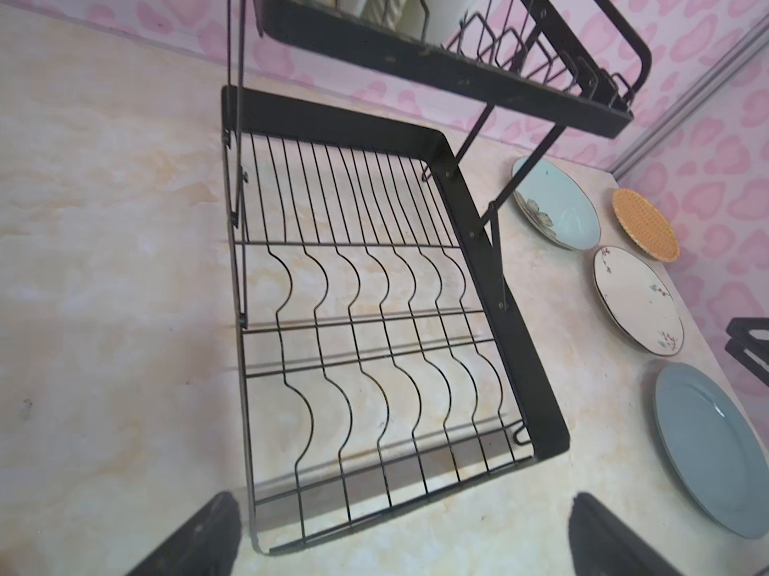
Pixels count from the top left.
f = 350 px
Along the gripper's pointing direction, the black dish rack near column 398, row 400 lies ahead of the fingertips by 0.219 m.
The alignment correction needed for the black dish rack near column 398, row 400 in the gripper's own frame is 0.001 m to the right and 0.146 m down.
